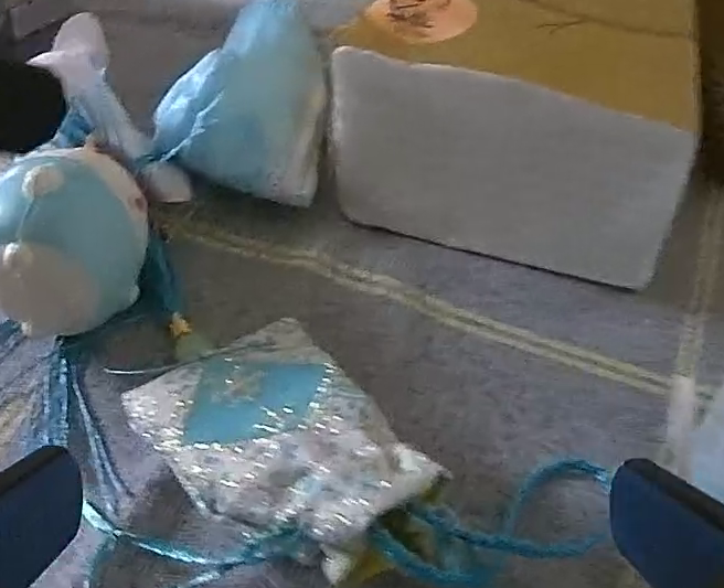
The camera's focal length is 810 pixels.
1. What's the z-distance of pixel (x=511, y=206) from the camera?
Approx. 220 mm
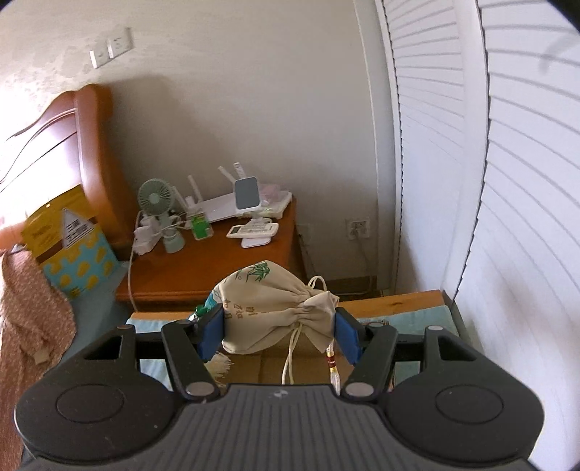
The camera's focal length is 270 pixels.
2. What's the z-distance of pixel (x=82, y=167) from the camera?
Approx. 655 mm
